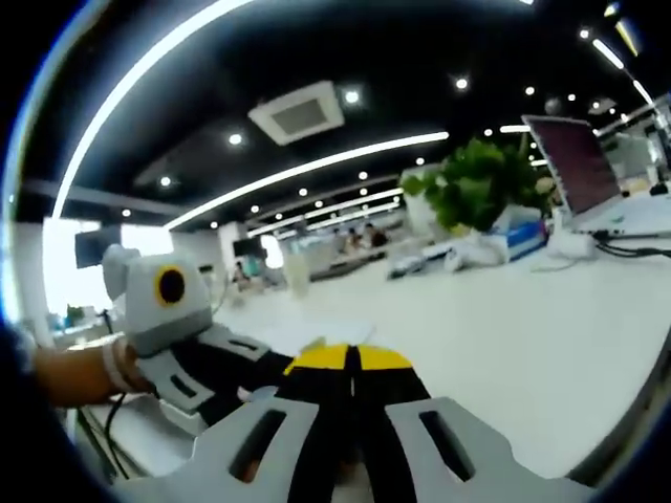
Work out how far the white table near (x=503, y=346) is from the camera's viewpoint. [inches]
Depth: 5.0 in.
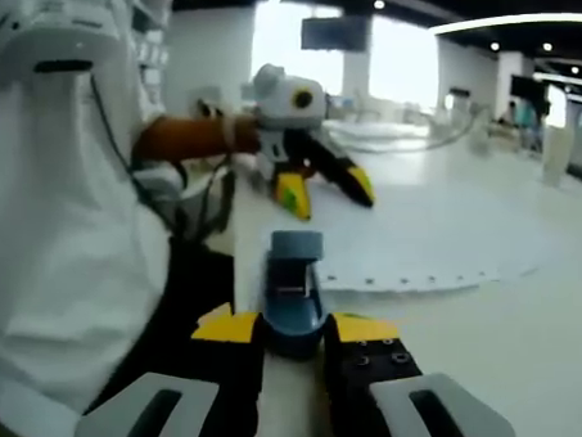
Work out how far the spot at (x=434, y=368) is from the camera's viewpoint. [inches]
Depth: 4.1 in.
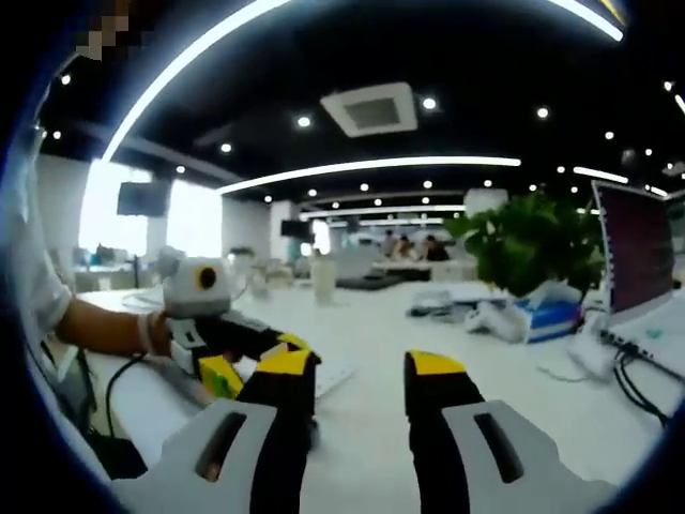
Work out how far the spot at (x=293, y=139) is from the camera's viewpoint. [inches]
Depth: 139.1 in.
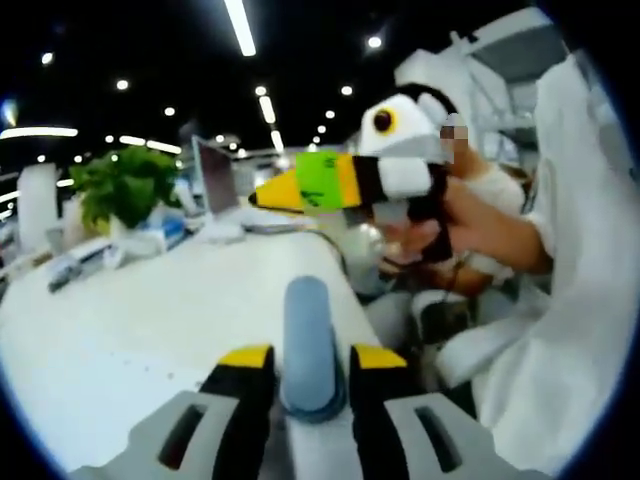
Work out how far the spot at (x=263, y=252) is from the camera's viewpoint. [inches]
Depth: 13.7 in.
